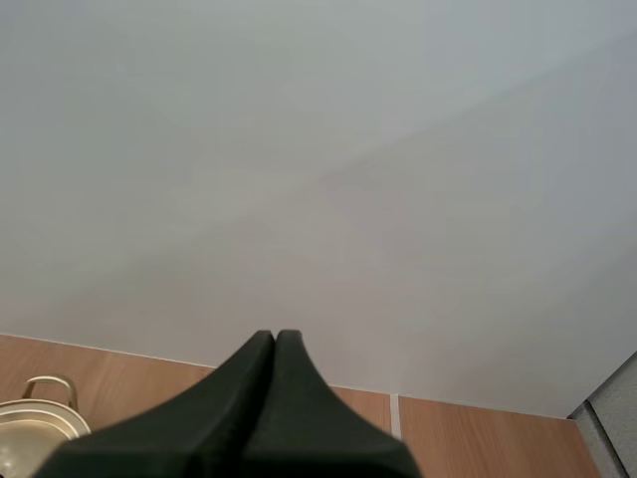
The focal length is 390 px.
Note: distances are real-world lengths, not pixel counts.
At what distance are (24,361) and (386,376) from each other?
1.616 feet

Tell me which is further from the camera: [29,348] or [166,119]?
[29,348]

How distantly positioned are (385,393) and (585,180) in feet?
1.234

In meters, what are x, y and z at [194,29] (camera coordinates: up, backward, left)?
(0.159, -0.284, 0.094)

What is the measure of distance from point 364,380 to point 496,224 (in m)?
0.293

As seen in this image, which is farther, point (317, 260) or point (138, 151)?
point (317, 260)

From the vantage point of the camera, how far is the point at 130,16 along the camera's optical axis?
281mm

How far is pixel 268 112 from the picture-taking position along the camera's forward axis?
0.318m

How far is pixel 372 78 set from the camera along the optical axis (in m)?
0.297

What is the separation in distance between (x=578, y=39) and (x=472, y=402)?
1.547 ft

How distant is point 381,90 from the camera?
30.2 cm

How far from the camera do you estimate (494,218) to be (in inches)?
14.38

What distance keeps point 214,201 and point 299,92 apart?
0.450 ft

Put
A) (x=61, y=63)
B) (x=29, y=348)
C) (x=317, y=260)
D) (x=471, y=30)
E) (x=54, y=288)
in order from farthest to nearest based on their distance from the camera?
1. (x=29, y=348)
2. (x=54, y=288)
3. (x=317, y=260)
4. (x=61, y=63)
5. (x=471, y=30)

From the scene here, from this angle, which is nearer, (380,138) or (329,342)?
(380,138)

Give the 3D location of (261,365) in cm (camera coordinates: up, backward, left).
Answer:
(-2.9, -9.1, 1.4)

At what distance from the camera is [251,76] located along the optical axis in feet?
0.991

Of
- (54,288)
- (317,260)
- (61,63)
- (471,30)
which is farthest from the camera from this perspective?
(54,288)

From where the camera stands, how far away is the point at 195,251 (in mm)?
419

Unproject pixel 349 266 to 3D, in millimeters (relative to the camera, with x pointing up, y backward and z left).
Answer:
(-25, -414, -31)

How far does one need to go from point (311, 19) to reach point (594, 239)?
330 mm

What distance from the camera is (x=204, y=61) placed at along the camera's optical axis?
297 mm

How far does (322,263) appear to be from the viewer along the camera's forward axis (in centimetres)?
41.4
